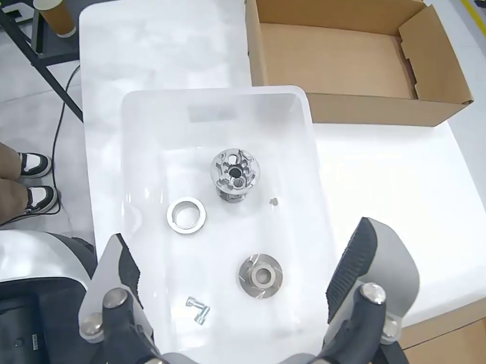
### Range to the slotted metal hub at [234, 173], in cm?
26.3 cm from the camera.

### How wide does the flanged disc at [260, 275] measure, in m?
Something like 0.054 m.

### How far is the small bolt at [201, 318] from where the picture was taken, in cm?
Maybe 26.6 cm.

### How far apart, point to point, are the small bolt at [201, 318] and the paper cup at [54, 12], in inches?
Somewhere around 31.5 in.

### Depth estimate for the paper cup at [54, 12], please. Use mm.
About 519 mm from the camera.

